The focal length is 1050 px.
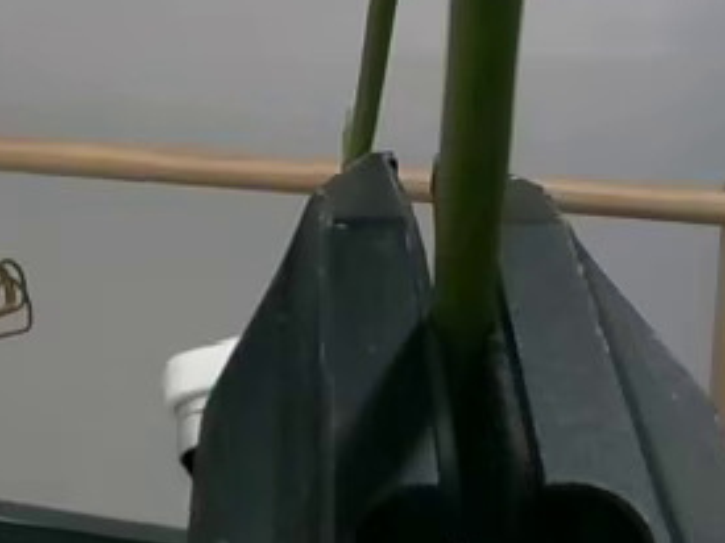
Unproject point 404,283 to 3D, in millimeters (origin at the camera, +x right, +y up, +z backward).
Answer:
(3, -1, -72)

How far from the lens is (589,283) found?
73 millimetres

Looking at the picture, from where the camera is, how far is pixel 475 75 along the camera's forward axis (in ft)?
0.21

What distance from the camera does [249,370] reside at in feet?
0.23

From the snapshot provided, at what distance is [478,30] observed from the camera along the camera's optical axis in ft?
0.20

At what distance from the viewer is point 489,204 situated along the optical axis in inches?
2.72

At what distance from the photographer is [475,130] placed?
6.7cm

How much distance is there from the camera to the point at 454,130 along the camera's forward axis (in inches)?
2.66

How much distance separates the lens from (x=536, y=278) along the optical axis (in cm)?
7.1

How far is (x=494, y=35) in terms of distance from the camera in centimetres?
6.3
